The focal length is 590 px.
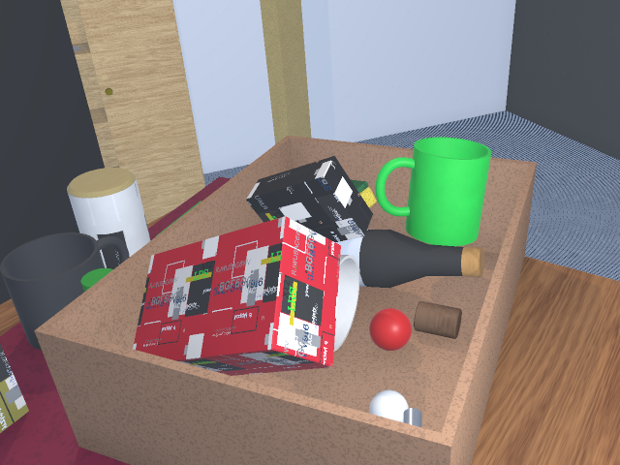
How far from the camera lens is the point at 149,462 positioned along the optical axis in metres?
0.46

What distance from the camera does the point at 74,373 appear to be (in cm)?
44.1

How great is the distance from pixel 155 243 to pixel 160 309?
0.272 ft

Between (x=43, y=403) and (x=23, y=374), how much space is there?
0.05 m

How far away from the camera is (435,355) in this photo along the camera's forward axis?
0.55 metres

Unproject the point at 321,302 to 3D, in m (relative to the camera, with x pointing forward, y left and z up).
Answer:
(0.417, -0.008, -0.049)

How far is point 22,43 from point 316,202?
714mm

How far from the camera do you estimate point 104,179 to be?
0.69m

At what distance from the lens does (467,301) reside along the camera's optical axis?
61.4 cm

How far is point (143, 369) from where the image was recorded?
402 mm

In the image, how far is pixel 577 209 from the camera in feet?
8.54

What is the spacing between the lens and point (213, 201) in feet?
1.98

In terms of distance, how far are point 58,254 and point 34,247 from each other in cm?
2.5

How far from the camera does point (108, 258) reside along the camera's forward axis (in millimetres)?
696

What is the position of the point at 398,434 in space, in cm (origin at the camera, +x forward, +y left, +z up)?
(32.9, -4.9, -11.3)

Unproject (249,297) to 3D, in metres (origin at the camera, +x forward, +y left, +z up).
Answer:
(0.403, 0.040, -0.044)

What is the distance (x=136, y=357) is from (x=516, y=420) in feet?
0.99
